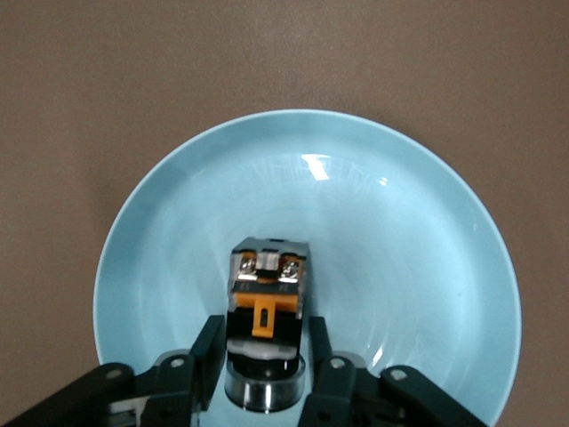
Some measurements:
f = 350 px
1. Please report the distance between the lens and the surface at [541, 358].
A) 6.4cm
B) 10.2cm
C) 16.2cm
C
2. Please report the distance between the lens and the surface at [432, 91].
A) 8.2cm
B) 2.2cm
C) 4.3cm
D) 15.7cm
D
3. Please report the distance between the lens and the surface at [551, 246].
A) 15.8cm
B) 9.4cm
A
